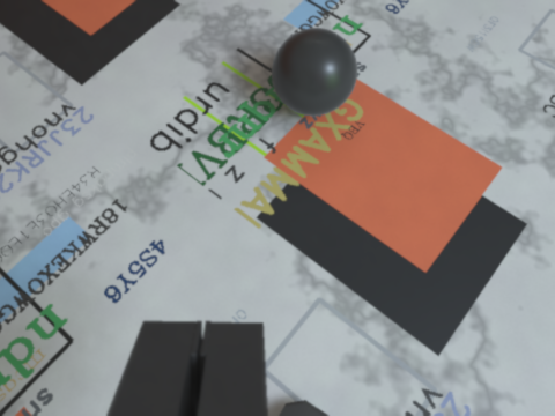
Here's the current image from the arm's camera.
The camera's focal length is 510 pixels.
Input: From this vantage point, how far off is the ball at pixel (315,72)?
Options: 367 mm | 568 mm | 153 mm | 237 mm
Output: 237 mm
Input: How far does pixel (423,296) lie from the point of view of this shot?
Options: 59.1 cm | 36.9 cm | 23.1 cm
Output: 23.1 cm
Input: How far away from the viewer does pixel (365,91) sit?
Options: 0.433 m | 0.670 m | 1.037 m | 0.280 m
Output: 0.280 m
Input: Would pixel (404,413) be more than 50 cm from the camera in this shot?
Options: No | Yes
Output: No
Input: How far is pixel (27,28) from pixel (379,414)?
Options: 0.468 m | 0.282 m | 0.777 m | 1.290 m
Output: 0.282 m
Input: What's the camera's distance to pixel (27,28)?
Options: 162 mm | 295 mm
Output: 295 mm
